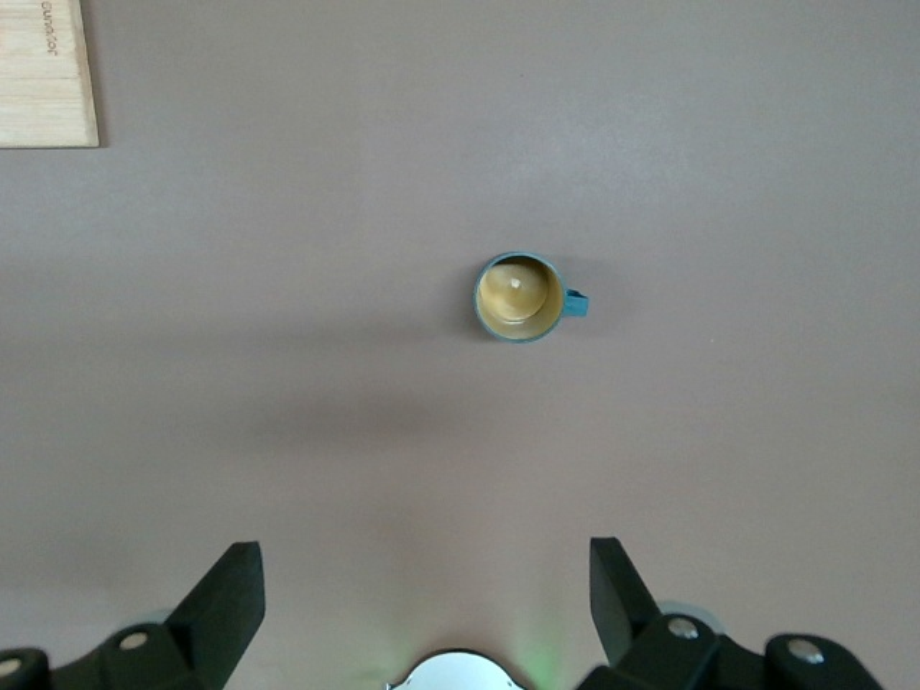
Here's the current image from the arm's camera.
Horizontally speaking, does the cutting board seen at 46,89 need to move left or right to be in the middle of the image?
Right.
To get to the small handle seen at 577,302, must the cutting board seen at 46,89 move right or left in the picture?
Right.
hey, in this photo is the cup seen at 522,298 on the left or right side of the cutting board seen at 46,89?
Right.
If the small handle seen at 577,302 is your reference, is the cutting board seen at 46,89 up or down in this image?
Up.
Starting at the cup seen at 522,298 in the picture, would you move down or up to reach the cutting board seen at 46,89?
Up.
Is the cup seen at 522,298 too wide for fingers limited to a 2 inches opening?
Yes.
